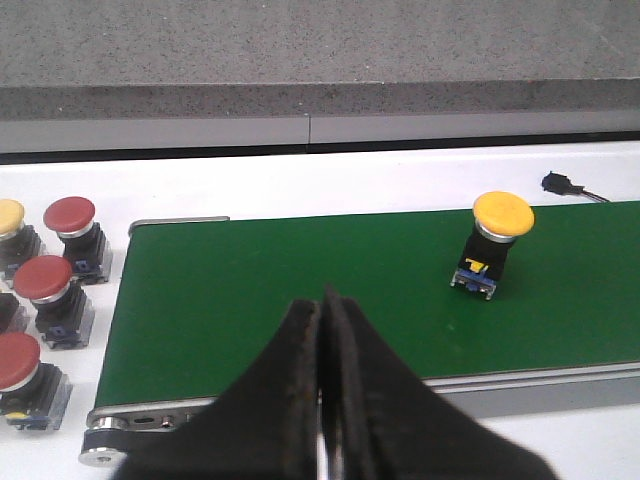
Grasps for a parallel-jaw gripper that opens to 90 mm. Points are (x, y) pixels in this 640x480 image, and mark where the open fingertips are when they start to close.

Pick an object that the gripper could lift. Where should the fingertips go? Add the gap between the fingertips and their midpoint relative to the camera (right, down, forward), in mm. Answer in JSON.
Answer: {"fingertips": [[448, 224], [534, 259]], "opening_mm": 62, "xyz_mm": [120, 16, 351]}

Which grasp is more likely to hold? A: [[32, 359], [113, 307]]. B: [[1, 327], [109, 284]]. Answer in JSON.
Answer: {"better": "B", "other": "misses"}

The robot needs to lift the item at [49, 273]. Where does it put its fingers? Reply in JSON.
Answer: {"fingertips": [[13, 321], [95, 279]]}

